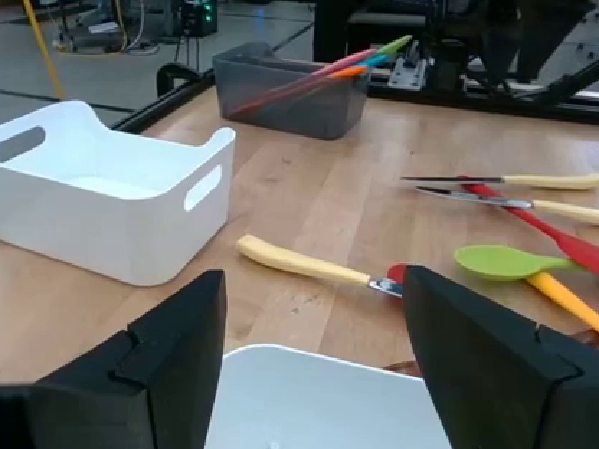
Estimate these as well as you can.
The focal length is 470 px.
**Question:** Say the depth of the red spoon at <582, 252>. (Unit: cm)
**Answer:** ~34.3 cm.

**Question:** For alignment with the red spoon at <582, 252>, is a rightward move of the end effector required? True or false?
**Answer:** True.

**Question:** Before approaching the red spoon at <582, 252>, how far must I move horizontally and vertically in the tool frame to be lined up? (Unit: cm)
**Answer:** 22.3 cm right / 9.7 cm down.

